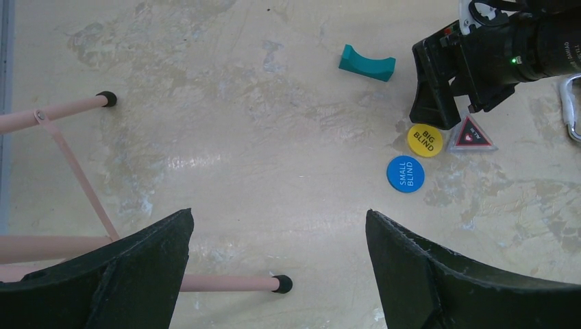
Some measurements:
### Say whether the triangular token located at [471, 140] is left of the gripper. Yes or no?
No

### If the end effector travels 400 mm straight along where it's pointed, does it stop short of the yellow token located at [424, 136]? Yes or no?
No

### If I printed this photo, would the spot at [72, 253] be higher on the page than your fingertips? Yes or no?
No

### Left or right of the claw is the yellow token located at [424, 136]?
Right

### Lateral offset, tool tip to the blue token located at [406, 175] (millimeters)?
Right: 155 mm

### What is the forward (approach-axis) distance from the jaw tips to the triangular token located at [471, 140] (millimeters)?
~215 mm

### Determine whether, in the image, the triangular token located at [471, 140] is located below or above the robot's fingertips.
Above

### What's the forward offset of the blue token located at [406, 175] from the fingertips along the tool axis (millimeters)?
~168 mm

